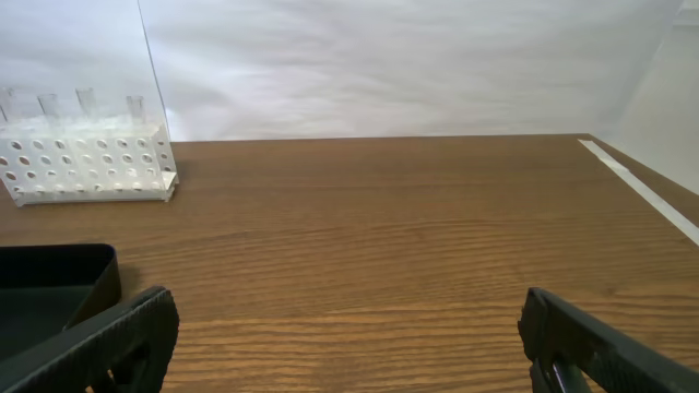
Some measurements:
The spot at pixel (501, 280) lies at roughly 0.352 meters from the camera.
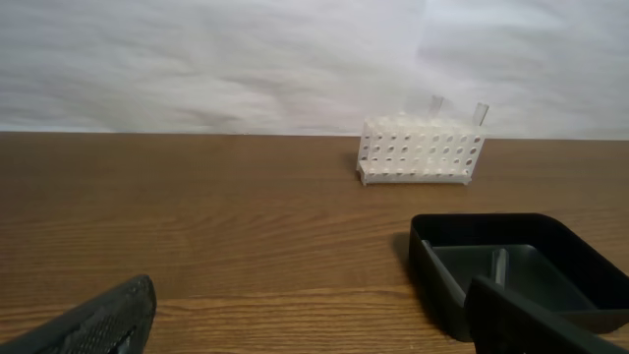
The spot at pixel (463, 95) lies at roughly 0.640 meters from the camera.
